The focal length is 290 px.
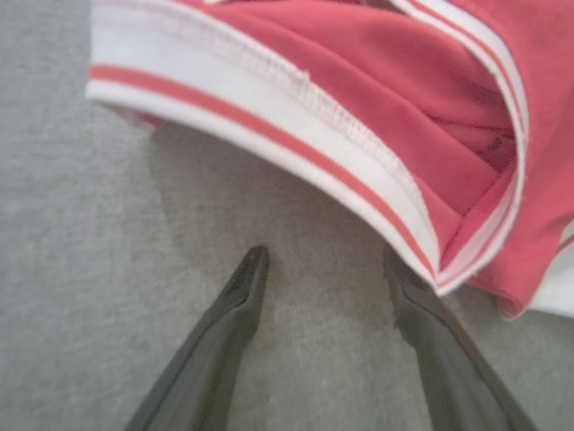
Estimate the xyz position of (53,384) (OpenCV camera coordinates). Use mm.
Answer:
(-57, 41, 74)

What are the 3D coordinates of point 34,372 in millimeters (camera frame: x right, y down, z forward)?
(-61, 38, 74)

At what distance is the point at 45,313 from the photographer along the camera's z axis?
3.14 inches

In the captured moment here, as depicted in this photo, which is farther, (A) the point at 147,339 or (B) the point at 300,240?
(B) the point at 300,240

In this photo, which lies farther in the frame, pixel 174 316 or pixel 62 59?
pixel 62 59

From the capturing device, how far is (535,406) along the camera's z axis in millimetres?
108

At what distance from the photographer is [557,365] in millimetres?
118

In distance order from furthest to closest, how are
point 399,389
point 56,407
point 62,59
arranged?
point 62,59 → point 399,389 → point 56,407

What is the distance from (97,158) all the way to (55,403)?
0.07 m

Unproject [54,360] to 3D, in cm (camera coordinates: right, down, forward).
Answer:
(-5.8, 3.6, 7.6)

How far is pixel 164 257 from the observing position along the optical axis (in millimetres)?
93

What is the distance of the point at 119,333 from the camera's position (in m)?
0.08

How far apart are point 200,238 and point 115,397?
47 mm

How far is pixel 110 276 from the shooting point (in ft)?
0.29

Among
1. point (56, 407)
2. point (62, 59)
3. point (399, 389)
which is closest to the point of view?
point (56, 407)

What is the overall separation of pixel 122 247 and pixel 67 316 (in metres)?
0.02

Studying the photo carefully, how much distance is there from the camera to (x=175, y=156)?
10.8 cm

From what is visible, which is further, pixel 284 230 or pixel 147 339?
pixel 284 230

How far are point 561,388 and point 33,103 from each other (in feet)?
0.81

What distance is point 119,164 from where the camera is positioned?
0.340ft

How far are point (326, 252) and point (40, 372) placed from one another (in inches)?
3.35

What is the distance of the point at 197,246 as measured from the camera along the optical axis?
0.10 meters

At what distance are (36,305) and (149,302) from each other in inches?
1.05
